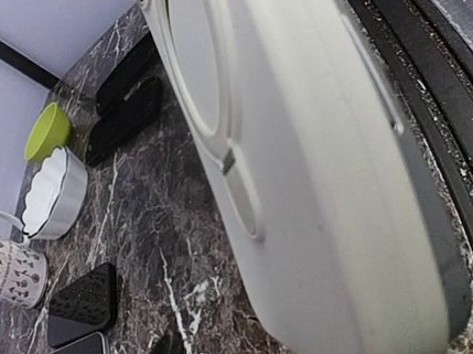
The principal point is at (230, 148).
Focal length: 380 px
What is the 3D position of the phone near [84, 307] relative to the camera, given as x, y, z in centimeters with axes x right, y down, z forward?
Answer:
-15.8, 17.1, 36.1
